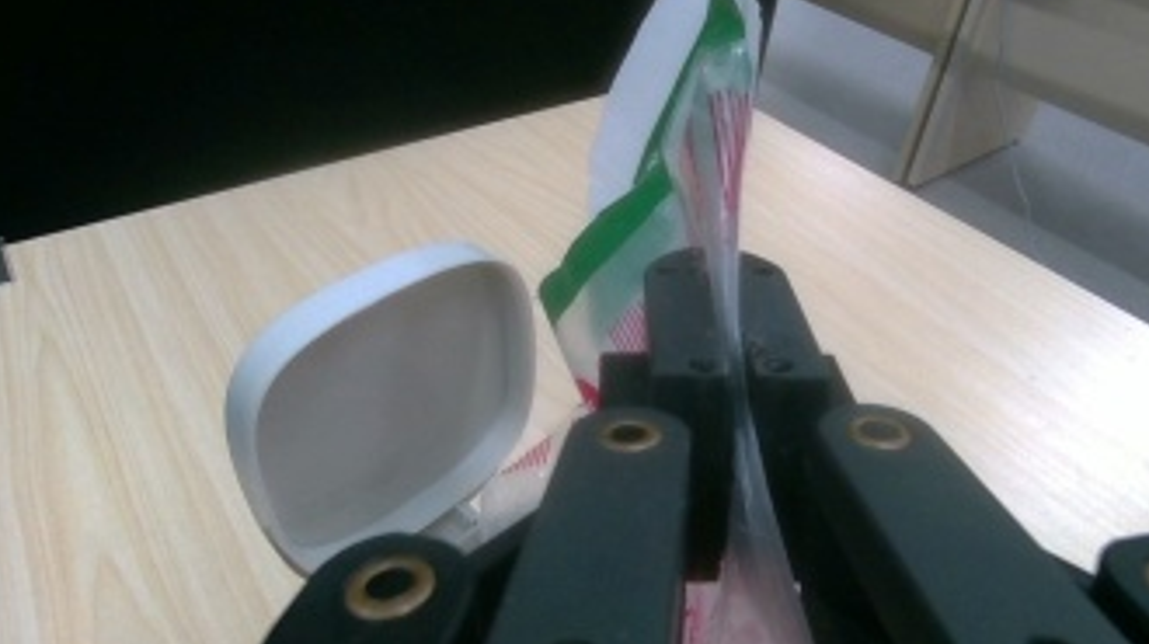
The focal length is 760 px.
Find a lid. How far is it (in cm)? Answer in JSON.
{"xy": [388, 384], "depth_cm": 16.9}
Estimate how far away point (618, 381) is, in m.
0.09
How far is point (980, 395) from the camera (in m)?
0.40
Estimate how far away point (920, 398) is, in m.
0.39
